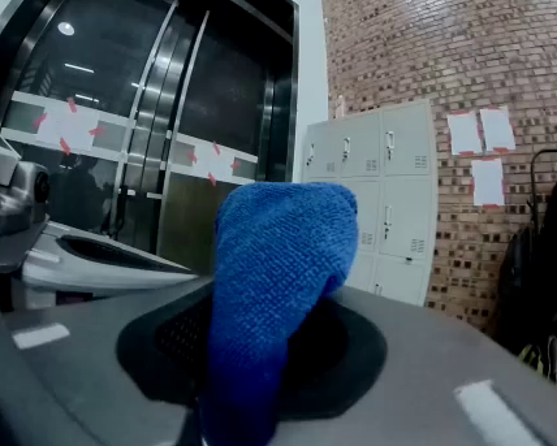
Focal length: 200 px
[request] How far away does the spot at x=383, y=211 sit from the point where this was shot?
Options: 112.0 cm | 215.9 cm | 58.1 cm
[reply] 112.0 cm
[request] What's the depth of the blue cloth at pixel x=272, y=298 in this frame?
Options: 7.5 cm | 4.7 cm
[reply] 7.5 cm
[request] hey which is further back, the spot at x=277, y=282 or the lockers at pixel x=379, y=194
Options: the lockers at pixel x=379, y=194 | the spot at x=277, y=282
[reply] the lockers at pixel x=379, y=194
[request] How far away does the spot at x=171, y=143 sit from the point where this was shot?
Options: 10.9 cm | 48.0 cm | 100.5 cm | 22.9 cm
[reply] 100.5 cm
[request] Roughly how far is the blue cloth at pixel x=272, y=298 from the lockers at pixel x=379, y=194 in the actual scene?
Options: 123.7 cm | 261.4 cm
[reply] 123.7 cm
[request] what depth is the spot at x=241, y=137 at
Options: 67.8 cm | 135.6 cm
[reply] 135.6 cm
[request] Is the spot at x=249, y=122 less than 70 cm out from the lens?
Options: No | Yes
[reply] No
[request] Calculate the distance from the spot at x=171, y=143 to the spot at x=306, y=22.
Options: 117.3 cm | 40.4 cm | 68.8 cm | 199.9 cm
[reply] 199.9 cm
